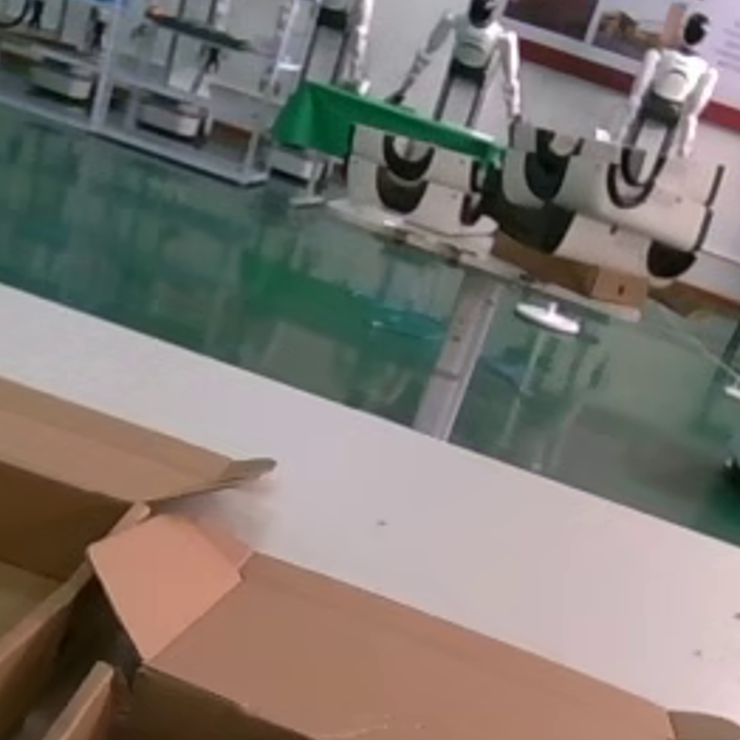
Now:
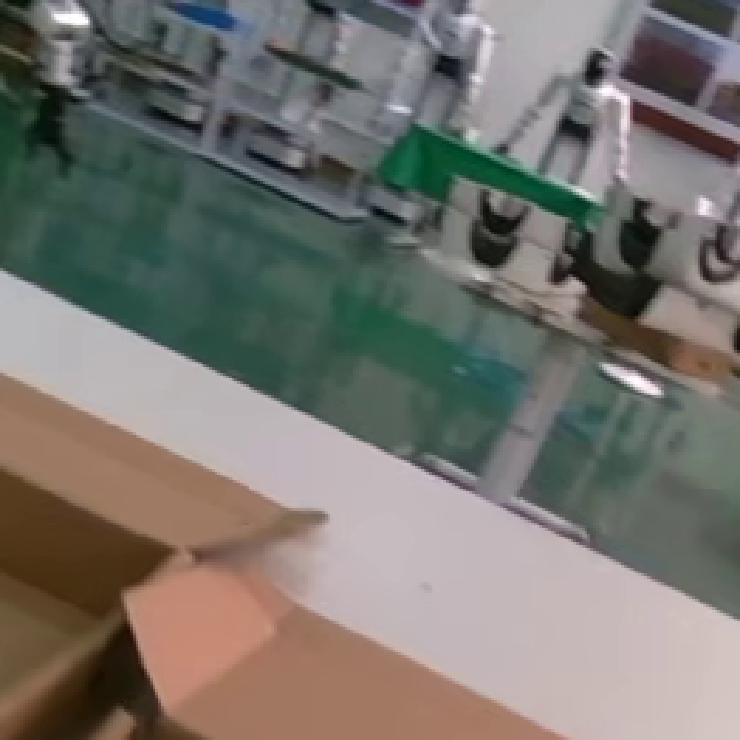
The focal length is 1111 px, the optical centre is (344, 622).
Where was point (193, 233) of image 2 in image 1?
[92, 211]
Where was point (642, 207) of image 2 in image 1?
[545, 137]
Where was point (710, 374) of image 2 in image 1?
[628, 299]
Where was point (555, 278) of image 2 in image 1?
[466, 218]
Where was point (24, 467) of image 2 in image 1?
out of view
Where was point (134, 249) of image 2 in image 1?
[33, 233]
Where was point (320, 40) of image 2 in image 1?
[201, 3]
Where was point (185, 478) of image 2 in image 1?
[126, 440]
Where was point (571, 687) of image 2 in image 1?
[537, 607]
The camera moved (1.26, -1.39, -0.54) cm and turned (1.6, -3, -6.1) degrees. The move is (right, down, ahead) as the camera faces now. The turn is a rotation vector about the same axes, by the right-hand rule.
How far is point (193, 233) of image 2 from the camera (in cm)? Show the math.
Same point in image 1: (92, 211)
Lens distortion: small
Corrected for the turn = (92, 211) rotated by (-1.6, 3, 6.1) degrees = (197, 229)
Disparity in x = 197 − 193 = 4 px, too small to triangulate
Estimated depth ≈ 422.9 cm
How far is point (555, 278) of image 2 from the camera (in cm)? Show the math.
Same point in image 1: (466, 218)
Lens distortion: small
Corrected for the turn = (466, 218) rotated by (-1.6, 3, 6.1) degrees = (564, 268)
Disparity in y = 268 − 278 = -10 px
Pixels from centre = 268 − 622 = -354 px
Depth = (focal length × move down − pixels from centre × move ahead) / disparity = (1111 × (-1.39) − (-354) × (-0.54)) / (-10) = (-1544.29 − 191.16) / (-10) = -1735.45 / (-10) = 173.5 cm
